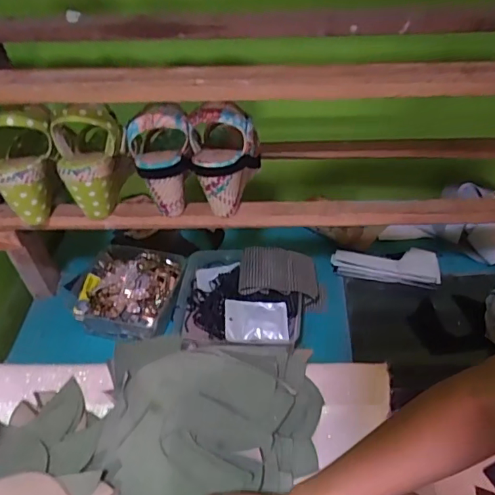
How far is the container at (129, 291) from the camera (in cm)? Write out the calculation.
Opposite edges: (82, 281), (174, 303)
Physical size ≈ 16.0 cm
Size in pixels = √((174 - 82)² + (303 - 281)²) = 95 px
Focal length ≈ 490 px
Distance from the camera = focal length × physical size / size in pixels = 490 × 16.0 / 95 = 82.5 cm
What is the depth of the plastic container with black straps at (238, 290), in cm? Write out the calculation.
Opposite edges: (179, 296), (321, 296)
Physical size ≈ 23.2 cm
Size in pixels = 321 - 179 = 142 px
Distance from the camera = focal length × physical size / size in pixels = 490 × 23.2 / 142 = 80.1 cm
